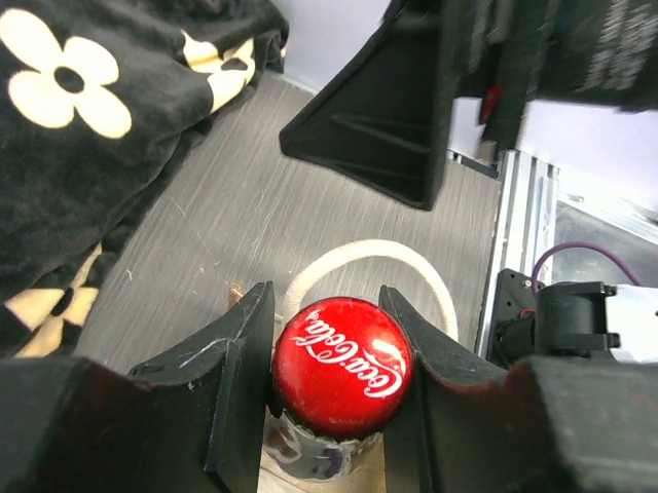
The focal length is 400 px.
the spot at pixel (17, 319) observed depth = 33.3 cm
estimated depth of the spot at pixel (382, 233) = 51.2 cm
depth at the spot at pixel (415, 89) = 14.0 cm
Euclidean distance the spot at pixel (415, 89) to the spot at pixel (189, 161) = 39.5 cm
